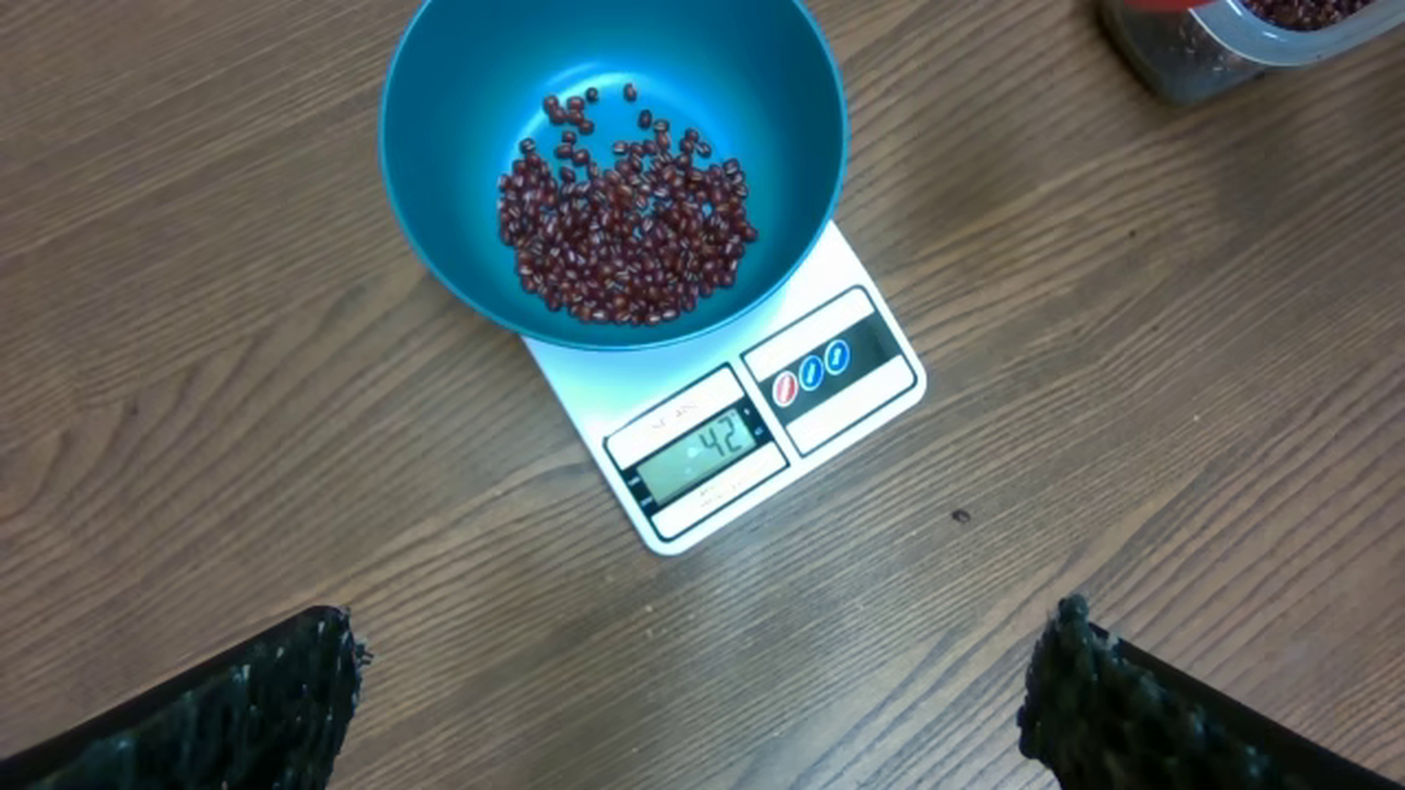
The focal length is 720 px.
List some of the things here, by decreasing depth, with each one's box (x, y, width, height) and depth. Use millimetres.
1. clear plastic container: [1100, 0, 305, 103], 340 mm
2. white digital kitchen scale: [527, 224, 399, 331], 321 mm
3. blue bowl: [380, 0, 470, 349], 286 mm

